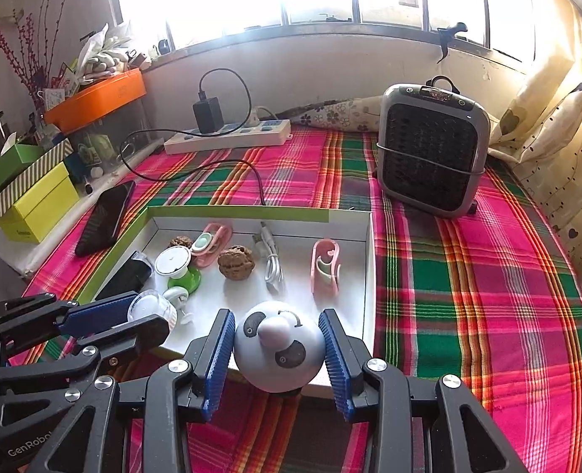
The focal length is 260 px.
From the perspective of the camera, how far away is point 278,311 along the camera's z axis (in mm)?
109

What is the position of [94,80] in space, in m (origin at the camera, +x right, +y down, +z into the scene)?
(-0.388, -0.330, 0.337)

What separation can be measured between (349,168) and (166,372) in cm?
33.5

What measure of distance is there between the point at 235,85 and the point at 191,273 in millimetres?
456

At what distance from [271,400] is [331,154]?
34.4cm

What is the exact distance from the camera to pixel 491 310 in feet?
0.540

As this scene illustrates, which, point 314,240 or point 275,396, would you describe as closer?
point 275,396

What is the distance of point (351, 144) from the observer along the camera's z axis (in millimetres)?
411

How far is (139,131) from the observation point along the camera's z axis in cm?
52.7

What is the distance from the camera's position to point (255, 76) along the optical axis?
46.6 centimetres

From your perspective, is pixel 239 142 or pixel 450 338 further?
pixel 239 142

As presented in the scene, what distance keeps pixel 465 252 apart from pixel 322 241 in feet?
0.490

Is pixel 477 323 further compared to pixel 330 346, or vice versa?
pixel 477 323

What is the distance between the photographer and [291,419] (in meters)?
0.131

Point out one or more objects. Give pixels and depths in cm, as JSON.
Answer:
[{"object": "plaid cloth", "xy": [465, 285], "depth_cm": 18.8}, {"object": "round panda-faced toy", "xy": [278, 346], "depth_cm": 9.6}]

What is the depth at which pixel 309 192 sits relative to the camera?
308mm

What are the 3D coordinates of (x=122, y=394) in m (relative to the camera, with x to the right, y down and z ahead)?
(-0.053, 0.050, 0.058)

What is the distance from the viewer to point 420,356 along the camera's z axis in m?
0.151
